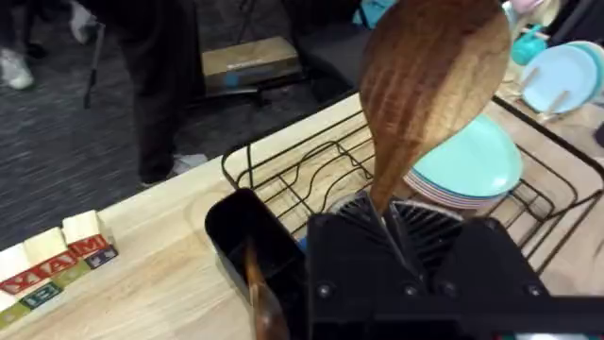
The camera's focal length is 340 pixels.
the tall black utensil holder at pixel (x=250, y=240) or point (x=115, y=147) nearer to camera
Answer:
The tall black utensil holder at pixel (x=250, y=240).
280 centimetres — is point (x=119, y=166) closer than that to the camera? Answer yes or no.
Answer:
Yes.
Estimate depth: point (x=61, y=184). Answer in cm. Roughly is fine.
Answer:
138 centimetres.
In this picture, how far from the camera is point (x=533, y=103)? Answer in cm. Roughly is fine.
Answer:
64 centimetres.
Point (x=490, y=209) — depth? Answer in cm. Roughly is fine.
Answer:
49 centimetres.
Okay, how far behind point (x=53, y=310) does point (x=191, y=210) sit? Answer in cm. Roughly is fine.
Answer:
9 centimetres.
